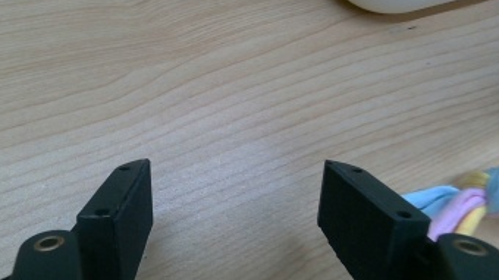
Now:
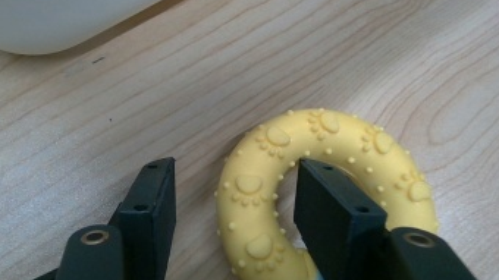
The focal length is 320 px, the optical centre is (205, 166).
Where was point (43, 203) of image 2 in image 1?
[387, 100]
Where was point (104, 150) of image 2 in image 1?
[426, 80]
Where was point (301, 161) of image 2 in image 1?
on the gripper
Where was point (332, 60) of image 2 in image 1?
out of view
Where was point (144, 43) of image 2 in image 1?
[443, 24]
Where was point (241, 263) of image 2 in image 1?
out of view
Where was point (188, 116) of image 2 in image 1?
[487, 73]
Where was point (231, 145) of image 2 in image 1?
out of view
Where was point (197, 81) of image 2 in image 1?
[490, 54]
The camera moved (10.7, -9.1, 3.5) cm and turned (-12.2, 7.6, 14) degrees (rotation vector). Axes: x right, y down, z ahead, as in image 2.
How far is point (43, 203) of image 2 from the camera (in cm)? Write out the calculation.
In image 1: (387, 100)
Lens distortion: small
Corrected for the turn = (387, 100) rotated by (12.2, -7.6, -14) degrees = (317, -7)
Shift in x = 317 - 43 = 274 px
Pixels from centre = 317 - 205 = 112 px
Depth = (focal length × move right - pixels from centre × move ahead) / shift = (320 × 10.7 - 112 × 3.5) / 274 = (3424 - 392) / 274 = 3032 / 274 = 11.1 cm
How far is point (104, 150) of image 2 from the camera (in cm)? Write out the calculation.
In image 1: (426, 80)
Lens distortion: small
Corrected for the turn = (426, 80) rotated by (12.2, -7.6, -14) degrees = (351, -37)
Shift in x = 351 - 104 = 247 px
Pixels from centre = 351 - 205 = 146 px
Depth = (focal length × move right - pixels from centre × move ahead) / shift = (320 × 10.7 - 146 × 3.5) / 247 = (3424 - 511) / 247 = 2913 / 247 = 11.8 cm
